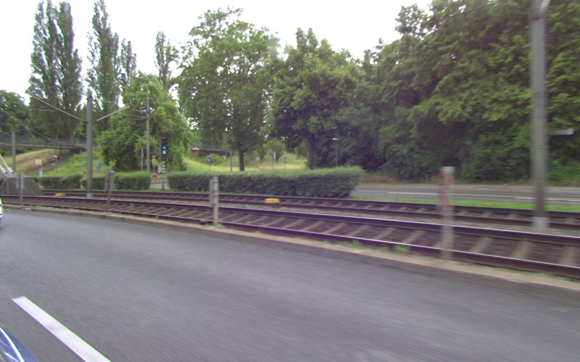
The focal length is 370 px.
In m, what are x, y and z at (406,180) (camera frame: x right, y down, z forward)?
(8.79, -0.04, 27.37)

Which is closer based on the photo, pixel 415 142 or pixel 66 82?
pixel 415 142

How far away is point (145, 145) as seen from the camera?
51541 millimetres

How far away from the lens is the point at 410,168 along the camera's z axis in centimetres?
2602

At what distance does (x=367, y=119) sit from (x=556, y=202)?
64.3 ft

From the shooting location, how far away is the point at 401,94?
27399 millimetres

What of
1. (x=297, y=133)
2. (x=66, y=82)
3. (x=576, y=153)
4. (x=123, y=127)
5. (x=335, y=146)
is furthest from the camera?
(x=66, y=82)

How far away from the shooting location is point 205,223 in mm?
10067

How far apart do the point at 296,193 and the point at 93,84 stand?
6047 centimetres

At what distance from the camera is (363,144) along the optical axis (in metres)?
38.6

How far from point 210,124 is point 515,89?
25713 millimetres

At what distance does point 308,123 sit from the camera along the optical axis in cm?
2847

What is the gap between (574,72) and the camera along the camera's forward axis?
1880 cm

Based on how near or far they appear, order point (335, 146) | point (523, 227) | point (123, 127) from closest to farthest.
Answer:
1. point (523, 227)
2. point (335, 146)
3. point (123, 127)

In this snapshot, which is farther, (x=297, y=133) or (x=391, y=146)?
(x=297, y=133)

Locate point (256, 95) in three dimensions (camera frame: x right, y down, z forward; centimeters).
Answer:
(-287, -720, 3193)

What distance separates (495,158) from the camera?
817 inches

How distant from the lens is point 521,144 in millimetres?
19402

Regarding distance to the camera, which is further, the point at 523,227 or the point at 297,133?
the point at 297,133

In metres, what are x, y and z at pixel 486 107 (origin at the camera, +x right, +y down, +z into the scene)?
(11.35, -4.12, 20.67)

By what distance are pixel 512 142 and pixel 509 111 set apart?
1.68 m

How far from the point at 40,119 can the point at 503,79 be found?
244 feet

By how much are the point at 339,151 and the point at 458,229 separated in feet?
121
